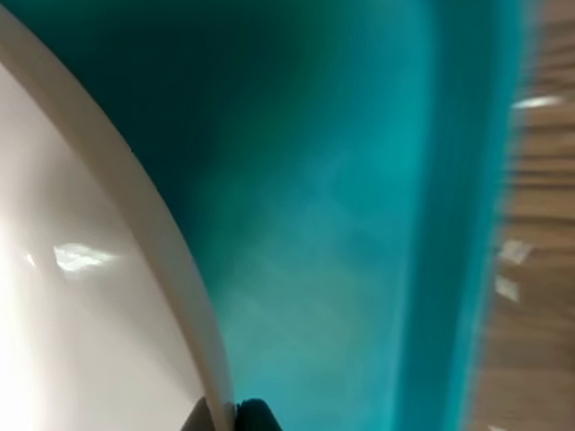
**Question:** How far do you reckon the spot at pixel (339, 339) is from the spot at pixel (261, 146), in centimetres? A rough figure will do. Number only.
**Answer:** 6

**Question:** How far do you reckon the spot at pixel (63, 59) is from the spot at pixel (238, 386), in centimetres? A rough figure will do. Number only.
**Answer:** 10

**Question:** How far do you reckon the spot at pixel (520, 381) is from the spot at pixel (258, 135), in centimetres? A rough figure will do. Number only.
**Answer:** 11

